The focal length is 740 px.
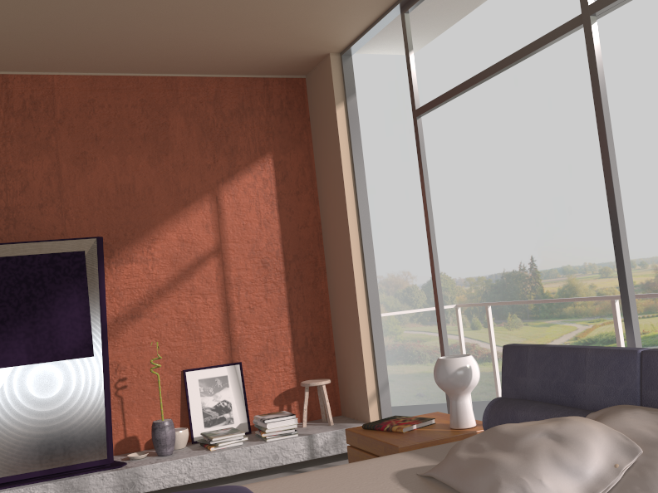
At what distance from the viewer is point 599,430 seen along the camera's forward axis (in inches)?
87.7

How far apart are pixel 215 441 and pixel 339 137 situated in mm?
2447

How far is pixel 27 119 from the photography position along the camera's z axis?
5468 mm

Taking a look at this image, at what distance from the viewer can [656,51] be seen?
67.9 ft

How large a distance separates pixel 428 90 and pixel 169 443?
1904cm

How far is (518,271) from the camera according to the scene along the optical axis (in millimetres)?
21696

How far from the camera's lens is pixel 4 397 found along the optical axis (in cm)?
482

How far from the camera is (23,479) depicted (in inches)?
190

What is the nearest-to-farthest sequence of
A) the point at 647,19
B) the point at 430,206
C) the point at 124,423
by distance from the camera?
the point at 430,206, the point at 124,423, the point at 647,19

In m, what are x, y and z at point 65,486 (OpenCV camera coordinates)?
(-1.69, 1.54, 4.78)

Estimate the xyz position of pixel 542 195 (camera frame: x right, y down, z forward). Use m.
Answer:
(6.27, -1.50, 21.56)

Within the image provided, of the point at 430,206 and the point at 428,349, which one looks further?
the point at 428,349

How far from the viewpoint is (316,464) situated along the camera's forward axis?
18.5 feet

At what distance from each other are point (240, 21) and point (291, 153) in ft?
4.86

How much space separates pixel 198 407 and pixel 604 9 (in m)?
3.99

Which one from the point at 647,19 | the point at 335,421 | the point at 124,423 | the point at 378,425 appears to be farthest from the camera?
the point at 647,19

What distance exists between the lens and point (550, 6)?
21636 millimetres

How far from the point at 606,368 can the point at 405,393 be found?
20390 mm

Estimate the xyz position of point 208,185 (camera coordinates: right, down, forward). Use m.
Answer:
(-0.96, -0.49, 5.91)

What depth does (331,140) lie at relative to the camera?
588 centimetres

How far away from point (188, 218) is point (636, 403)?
400 centimetres

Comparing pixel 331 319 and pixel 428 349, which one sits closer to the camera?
pixel 331 319

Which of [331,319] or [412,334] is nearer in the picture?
[331,319]
